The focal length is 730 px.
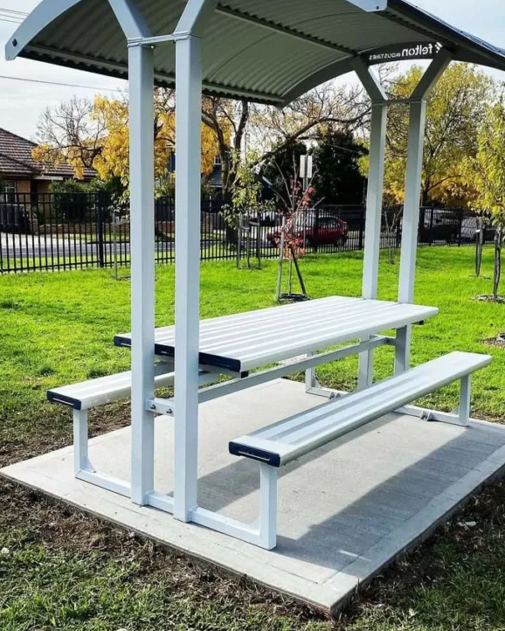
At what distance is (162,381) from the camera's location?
4235mm

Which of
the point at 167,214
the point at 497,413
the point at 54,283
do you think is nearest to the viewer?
the point at 497,413

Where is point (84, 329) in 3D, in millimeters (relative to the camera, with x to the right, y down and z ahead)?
(-2039, 177, 8892)

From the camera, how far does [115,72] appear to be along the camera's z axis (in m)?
4.85

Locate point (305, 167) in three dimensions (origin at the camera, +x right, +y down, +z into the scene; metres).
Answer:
(1.07, -2.99, 14.85)

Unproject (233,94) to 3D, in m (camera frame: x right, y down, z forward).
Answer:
(-0.14, -1.70, 5.68)

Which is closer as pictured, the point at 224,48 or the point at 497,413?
the point at 224,48

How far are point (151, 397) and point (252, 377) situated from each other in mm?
770

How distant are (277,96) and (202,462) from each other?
3.09 m

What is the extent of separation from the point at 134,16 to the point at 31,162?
37607 millimetres

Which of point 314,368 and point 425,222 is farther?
point 425,222

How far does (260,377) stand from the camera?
4.43m

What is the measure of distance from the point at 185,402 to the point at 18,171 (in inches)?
1373

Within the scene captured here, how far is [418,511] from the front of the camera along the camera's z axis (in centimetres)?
387

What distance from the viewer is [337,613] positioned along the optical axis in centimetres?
299

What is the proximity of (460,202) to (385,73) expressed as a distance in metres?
11.1

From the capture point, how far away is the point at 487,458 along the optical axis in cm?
470

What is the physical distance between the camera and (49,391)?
409 centimetres

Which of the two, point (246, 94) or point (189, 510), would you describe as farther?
point (246, 94)

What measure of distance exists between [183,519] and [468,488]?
167 cm

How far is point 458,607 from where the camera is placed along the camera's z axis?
303cm

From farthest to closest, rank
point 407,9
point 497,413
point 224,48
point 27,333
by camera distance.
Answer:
1. point 27,333
2. point 497,413
3. point 224,48
4. point 407,9

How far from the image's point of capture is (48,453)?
4.73 metres
